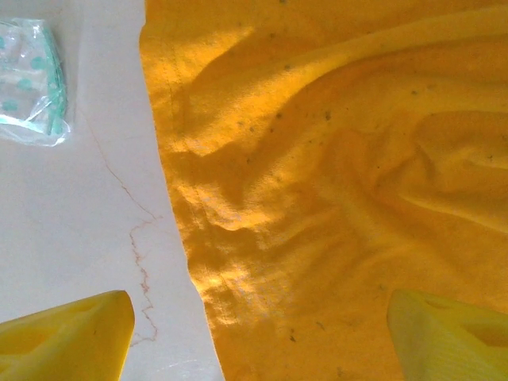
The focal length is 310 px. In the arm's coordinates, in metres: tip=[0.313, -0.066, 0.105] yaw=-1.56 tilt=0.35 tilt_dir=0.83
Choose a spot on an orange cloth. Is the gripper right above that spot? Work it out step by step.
Orange cloth: at (333, 175)
Spot straight below the gripper: (299, 221)
Error right in the image: about 0.018 m
Error up in the image: about 0.027 m
Image right, in the arm's axes = (cos(yaw), sin(yaw)) = (cos(-1.56), sin(-1.56)) = (0.011, -1.000)
Image up, in the arm's axes = (-sin(yaw), cos(yaw)) = (1.000, 0.011)
Move = error right * image right + error up * image up = 0.018 * (0.011, -1.000) + 0.027 * (1.000, 0.011) = (0.027, -0.018) m
New position = tip + move = (0.313, -0.066) + (0.027, -0.018) = (0.340, -0.084) m
Distance to move = sqrt(0.027^2 + (-0.018)^2) = 0.032 m
Lined up (within 0.02 m)? 0.032 >= 0.02, so no
